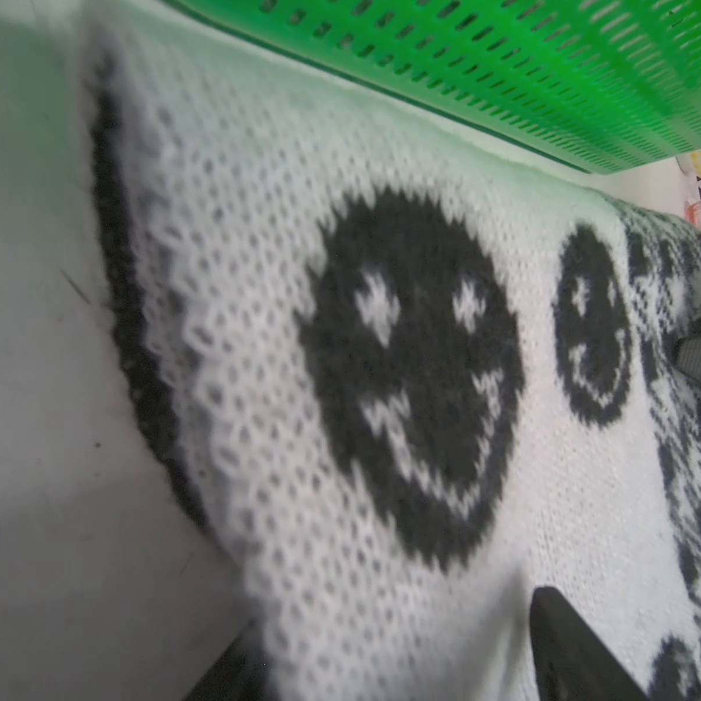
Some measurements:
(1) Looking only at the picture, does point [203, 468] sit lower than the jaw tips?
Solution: No.
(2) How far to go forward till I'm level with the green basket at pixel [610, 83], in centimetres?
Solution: Around 11.6 centimetres.
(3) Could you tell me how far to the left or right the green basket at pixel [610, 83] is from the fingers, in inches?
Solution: Right by 3.5 inches.
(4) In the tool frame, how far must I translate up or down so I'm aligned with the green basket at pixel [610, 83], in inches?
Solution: Up by 4.3 inches.
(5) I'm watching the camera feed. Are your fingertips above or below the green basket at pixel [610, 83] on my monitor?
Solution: Below.
